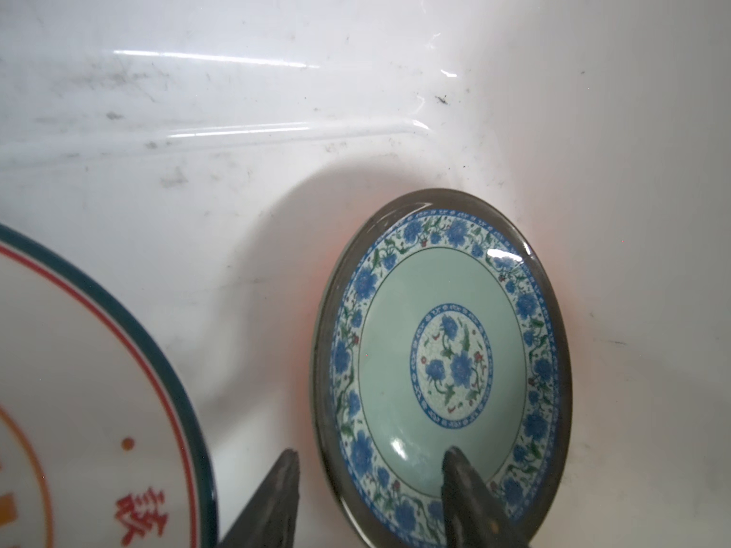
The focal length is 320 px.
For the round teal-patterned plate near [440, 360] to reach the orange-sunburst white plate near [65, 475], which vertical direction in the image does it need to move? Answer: Down.
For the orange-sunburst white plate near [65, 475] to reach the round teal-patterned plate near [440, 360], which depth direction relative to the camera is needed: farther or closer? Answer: Farther.
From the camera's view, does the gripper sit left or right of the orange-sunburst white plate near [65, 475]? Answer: Right.
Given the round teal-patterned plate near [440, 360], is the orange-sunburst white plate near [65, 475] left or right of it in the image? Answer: Left.
